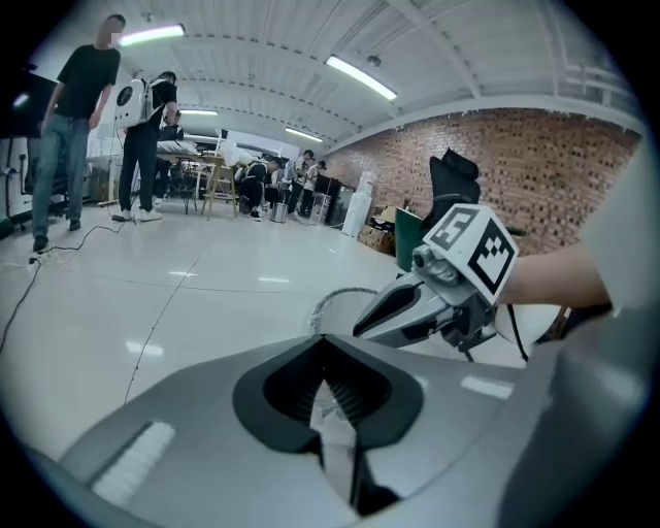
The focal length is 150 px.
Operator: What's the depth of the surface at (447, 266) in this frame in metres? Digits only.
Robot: 0.13
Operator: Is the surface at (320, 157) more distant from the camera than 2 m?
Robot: Yep.
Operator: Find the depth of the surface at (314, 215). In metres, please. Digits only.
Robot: 4.38
